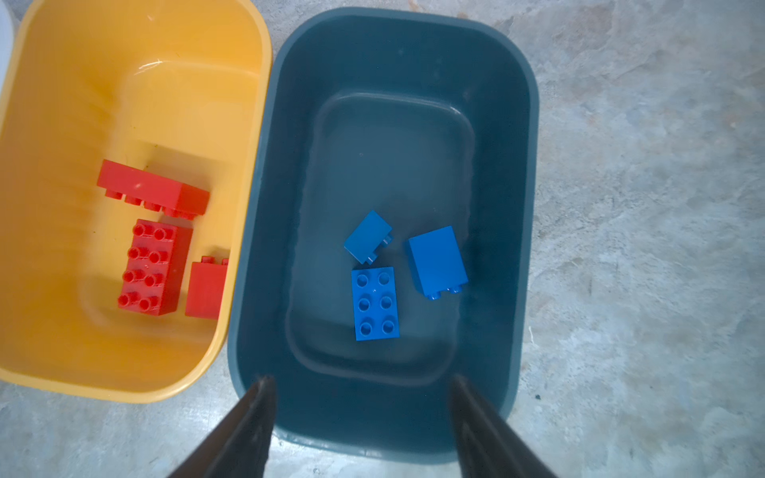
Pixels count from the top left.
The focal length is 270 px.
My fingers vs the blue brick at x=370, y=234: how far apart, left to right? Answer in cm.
0.7 cm right
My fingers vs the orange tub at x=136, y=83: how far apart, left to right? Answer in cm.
19.1 cm left
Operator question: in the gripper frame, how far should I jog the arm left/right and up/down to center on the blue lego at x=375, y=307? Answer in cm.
1.0 cm right, 4.3 cm down
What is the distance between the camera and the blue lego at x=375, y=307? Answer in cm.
19.6 cm
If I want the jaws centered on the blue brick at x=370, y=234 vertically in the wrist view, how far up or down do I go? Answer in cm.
0.5 cm up
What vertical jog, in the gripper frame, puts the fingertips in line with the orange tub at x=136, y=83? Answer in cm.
9.6 cm up
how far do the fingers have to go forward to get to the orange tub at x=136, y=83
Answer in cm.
20.1 cm
